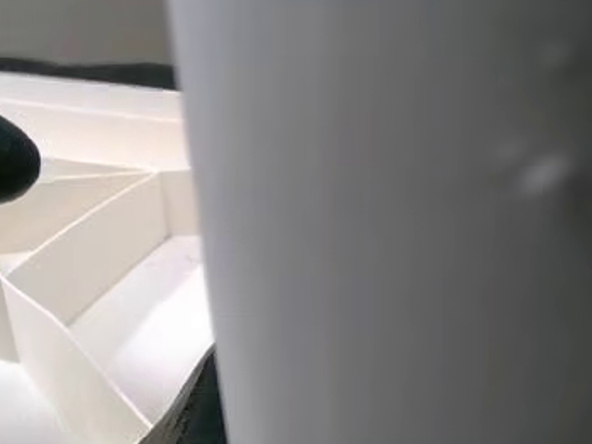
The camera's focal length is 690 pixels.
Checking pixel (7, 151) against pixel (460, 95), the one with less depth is pixel (460, 95).
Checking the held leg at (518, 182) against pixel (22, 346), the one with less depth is the held leg at (518, 182).
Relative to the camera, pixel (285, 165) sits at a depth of seven centimetres.
